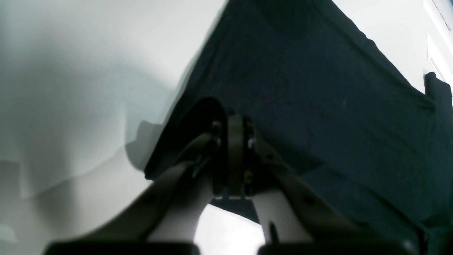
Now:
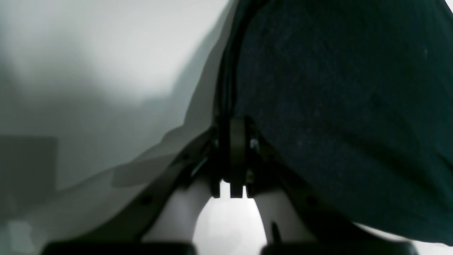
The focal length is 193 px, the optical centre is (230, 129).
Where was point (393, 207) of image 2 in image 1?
out of view
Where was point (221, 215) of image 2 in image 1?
out of view
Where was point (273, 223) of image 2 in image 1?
on the gripper
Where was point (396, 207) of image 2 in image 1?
out of view
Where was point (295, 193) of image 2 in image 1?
on the gripper
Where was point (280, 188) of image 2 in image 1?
on the gripper
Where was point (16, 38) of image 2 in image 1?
out of view
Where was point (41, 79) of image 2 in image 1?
out of view
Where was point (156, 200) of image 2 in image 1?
on the gripper
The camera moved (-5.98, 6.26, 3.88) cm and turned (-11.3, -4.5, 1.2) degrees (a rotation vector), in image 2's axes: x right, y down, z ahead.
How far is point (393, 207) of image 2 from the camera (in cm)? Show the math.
Match in image 1: out of view, so can't triangulate
Estimated depth: about 16.7 cm
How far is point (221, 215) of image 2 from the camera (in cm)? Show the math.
Match in image 1: out of view, so can't triangulate
Estimated depth: about 13.2 cm
